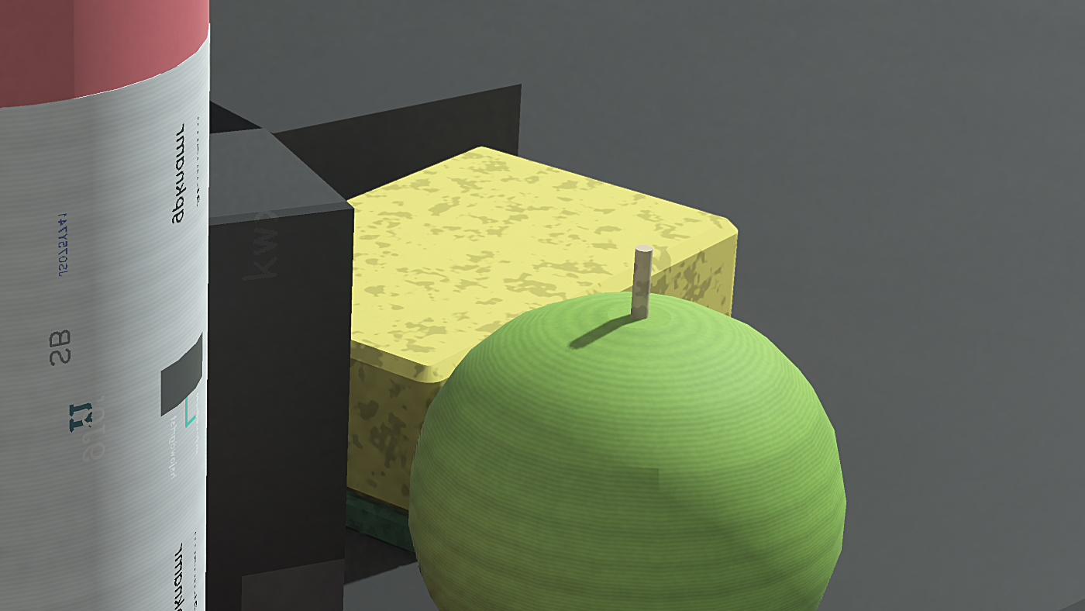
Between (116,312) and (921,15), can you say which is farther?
(921,15)

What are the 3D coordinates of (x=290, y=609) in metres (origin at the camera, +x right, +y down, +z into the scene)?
(-0.036, 0.044, 0.419)

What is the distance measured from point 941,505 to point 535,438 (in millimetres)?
118

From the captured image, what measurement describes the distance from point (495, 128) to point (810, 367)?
8.5 centimetres

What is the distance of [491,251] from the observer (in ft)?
1.616

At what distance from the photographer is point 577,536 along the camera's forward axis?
1.266 ft

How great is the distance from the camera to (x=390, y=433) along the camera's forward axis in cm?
45.3

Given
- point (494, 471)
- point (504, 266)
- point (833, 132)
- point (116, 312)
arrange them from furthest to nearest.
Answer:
point (833, 132) > point (504, 266) > point (494, 471) > point (116, 312)

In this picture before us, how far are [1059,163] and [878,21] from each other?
0.106m

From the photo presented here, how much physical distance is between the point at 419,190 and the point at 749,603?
14.8 cm

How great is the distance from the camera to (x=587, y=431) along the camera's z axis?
1.273ft

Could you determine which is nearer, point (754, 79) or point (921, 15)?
point (754, 79)

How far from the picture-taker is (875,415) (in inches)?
20.36

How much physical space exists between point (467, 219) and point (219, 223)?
0.119 m

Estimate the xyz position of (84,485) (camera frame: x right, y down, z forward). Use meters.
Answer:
(-0.050, 0.020, 0.319)

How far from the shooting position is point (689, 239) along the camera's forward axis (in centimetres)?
50.3

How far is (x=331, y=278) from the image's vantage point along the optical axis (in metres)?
0.402

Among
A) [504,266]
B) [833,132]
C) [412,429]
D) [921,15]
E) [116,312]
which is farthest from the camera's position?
[921,15]

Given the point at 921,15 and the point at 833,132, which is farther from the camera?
the point at 921,15

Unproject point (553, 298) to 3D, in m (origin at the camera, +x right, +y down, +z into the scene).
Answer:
(0.002, -0.001, 0.475)

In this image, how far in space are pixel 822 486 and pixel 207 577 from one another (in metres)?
0.088

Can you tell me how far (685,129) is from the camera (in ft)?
2.151

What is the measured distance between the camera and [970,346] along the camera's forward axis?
548 millimetres
